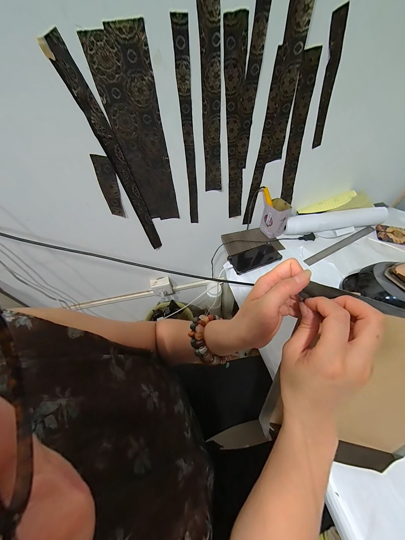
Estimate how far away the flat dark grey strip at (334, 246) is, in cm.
65.3
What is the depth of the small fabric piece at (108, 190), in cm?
53.0
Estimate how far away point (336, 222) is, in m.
0.642
